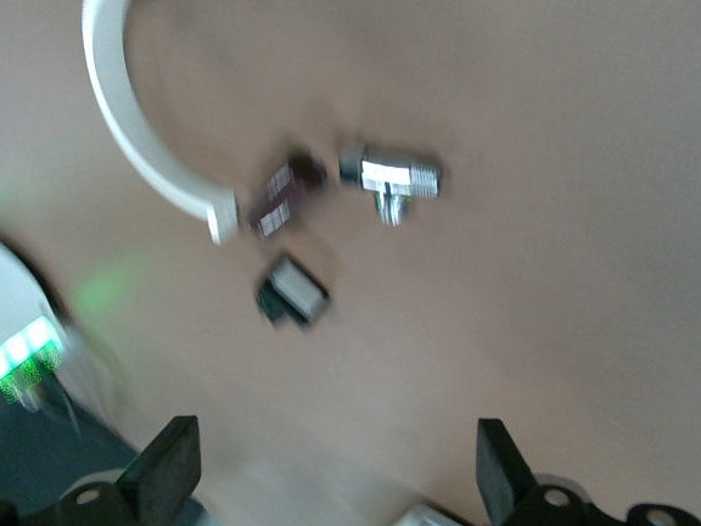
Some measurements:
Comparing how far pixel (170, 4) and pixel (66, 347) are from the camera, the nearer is pixel (170, 4).
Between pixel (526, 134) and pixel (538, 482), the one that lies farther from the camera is pixel (526, 134).
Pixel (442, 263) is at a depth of 31cm.
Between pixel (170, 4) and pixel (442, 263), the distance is 23cm.
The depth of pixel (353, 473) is 51cm.
